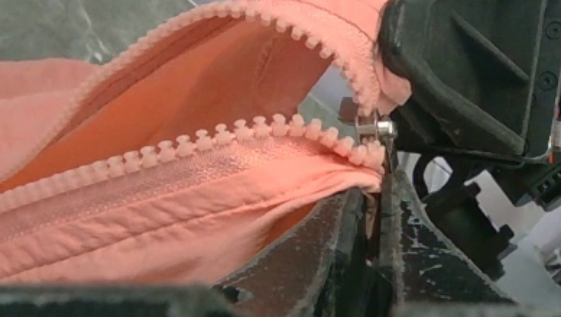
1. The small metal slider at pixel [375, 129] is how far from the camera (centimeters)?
about 13.6 centimetres
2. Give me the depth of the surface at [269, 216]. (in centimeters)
about 12.7 centimetres
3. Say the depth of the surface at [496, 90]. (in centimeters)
about 18.1 centimetres
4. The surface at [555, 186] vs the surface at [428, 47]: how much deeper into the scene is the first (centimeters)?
about 18.3 centimetres
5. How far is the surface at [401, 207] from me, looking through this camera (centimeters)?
about 11.3 centimetres
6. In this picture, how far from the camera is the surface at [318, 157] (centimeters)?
about 12.9 centimetres
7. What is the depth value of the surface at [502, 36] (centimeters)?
about 18.5 centimetres
